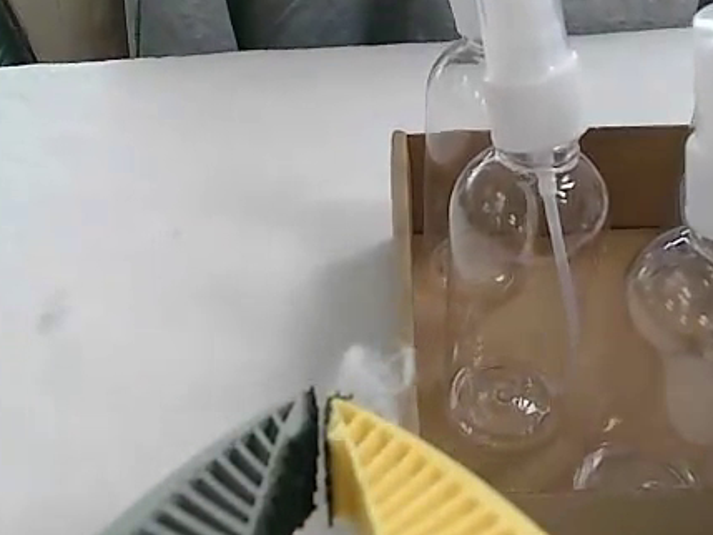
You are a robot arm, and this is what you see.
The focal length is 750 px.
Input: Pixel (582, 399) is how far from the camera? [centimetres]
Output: approx. 28.8 centimetres
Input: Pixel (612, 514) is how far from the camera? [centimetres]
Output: approx. 20.6 centimetres
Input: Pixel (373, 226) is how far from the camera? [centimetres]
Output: approx. 38.6 centimetres
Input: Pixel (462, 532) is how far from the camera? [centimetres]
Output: approx. 9.7 centimetres
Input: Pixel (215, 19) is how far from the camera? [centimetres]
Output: approx. 58.1 centimetres
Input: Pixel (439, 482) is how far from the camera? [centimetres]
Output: approx. 10.6 centimetres
